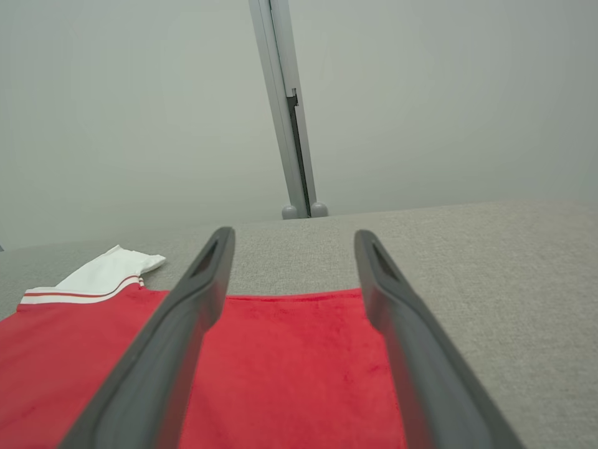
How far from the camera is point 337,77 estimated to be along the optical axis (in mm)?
577

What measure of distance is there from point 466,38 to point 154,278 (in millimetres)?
625

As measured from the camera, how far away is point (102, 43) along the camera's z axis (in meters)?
0.591

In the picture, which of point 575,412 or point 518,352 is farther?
point 518,352

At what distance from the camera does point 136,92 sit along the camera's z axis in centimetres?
63.5

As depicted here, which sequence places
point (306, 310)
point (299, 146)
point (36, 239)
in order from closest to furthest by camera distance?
1. point (306, 310)
2. point (299, 146)
3. point (36, 239)

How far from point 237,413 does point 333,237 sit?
0.222 m

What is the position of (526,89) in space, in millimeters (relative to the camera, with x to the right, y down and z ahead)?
(420, -249, 541)

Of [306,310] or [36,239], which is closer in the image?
[306,310]

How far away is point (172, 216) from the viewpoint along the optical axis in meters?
0.789

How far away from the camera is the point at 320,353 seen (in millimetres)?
227

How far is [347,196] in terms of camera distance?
0.705 metres

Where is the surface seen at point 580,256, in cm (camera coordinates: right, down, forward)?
(26.8, 3.1, 27.9)

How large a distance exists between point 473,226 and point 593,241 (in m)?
0.111

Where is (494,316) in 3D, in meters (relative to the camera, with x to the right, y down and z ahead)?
(0.154, 0.072, 0.236)

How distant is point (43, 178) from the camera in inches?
30.56

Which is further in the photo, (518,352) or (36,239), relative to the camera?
(36,239)

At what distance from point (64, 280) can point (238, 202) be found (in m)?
0.415

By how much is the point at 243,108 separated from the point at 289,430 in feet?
1.922

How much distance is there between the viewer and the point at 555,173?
1.998 ft

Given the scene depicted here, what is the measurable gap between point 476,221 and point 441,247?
0.078 m

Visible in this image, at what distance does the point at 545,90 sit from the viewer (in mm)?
536

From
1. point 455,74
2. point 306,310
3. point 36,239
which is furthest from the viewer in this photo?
point 36,239
